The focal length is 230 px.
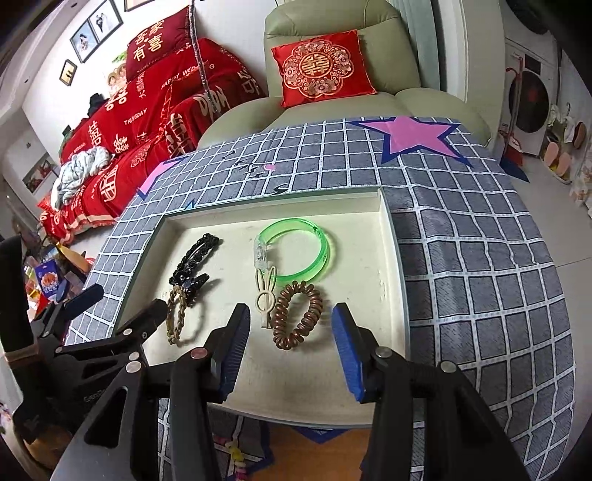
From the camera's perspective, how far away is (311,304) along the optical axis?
0.614ft

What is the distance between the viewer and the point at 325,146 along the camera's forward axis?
352 mm

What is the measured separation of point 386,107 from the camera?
62.7 cm

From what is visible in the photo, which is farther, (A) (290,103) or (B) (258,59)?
(B) (258,59)

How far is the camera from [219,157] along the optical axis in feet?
1.428

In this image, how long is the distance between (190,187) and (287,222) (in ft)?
0.815

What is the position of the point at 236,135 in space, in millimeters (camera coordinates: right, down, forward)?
(-179, -395, 678)

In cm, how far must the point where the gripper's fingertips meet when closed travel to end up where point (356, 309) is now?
8.1

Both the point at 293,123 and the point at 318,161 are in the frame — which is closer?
the point at 318,161

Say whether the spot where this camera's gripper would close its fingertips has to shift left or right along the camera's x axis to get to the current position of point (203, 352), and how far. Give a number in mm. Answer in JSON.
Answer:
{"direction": "left", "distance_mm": 35}

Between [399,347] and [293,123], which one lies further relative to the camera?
[293,123]

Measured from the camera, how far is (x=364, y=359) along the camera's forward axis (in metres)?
0.076

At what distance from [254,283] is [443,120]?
0.486m

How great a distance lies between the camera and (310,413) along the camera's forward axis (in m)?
0.145

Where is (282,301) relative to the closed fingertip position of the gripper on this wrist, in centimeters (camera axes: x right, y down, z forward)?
(-0.8, 0.4, 6.0)

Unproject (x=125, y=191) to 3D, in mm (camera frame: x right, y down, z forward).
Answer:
(-1021, -379, 1108)

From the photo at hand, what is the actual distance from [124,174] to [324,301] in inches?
56.04

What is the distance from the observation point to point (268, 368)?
0.175 metres

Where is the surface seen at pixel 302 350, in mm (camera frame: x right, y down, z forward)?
(10, 81, 178)

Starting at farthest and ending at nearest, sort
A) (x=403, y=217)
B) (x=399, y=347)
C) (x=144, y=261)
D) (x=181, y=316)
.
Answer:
(x=144, y=261), (x=403, y=217), (x=181, y=316), (x=399, y=347)

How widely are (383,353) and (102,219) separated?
1.961m

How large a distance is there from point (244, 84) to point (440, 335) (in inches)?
63.87

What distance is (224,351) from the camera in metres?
0.082

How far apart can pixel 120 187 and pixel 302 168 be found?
4.439 feet

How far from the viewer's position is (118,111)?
121.8 centimetres

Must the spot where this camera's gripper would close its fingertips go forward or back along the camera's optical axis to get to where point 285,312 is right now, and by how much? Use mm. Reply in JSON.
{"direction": "forward", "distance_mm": 60}

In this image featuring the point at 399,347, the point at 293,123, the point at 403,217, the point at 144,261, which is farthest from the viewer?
the point at 293,123
